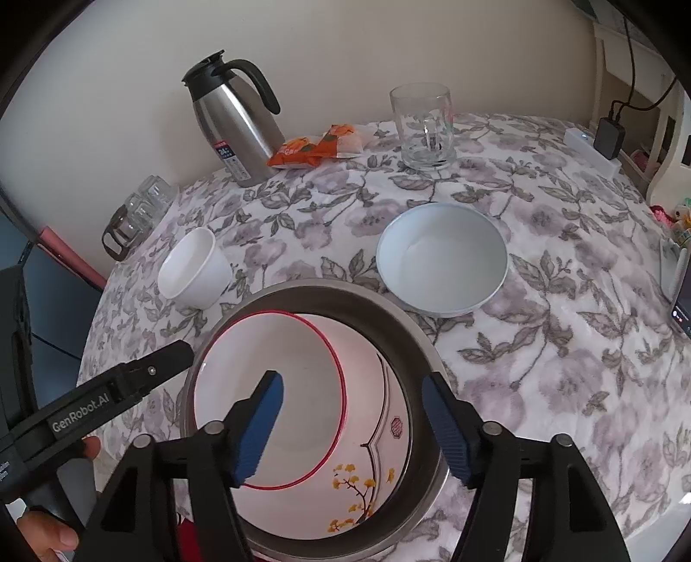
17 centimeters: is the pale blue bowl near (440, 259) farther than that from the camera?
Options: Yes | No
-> Yes
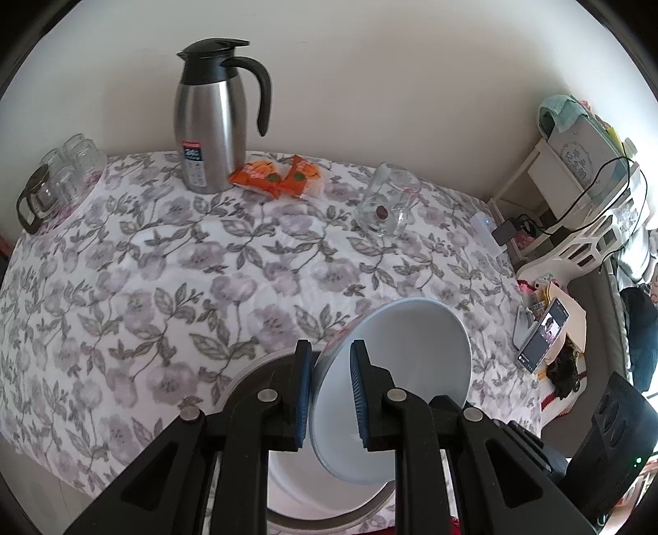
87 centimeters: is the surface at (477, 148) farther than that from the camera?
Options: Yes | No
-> No
